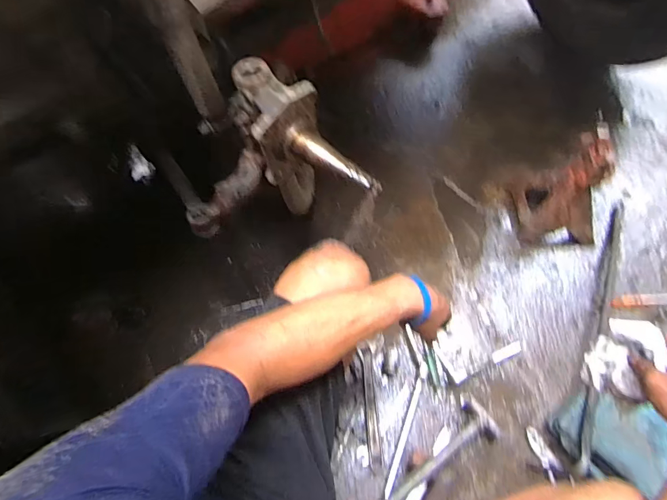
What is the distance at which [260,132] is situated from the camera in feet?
1.881

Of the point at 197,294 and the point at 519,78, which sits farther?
the point at 519,78

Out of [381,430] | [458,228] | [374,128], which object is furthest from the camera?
[374,128]

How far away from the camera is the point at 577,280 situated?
0.993 meters

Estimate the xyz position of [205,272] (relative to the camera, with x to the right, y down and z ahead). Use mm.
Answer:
(-298, 53, 974)

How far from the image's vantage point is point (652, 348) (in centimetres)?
51.0

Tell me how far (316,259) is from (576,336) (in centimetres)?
71.8

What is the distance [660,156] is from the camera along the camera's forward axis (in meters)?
1.126

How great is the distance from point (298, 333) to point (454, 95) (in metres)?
1.081

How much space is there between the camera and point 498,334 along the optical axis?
94.3 cm

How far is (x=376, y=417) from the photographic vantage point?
2.788ft

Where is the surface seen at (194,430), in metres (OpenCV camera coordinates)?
(-0.101, 0.130, 0.302)

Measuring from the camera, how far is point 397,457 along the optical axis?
82.3cm

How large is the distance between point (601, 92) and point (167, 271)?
1302 mm

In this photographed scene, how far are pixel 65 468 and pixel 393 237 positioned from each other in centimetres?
89.2

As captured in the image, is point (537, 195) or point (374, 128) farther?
point (374, 128)

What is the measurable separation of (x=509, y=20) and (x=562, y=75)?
0.251 metres

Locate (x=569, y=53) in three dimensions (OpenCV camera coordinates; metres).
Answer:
(0.729, -0.608, 1.291)

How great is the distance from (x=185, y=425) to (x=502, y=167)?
1.069m

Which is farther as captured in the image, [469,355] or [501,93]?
[501,93]

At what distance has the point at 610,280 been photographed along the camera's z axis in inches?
38.53

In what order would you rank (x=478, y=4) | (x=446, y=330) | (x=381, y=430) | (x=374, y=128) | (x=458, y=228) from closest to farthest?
(x=381, y=430) → (x=446, y=330) → (x=458, y=228) → (x=374, y=128) → (x=478, y=4)

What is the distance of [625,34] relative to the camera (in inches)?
44.73
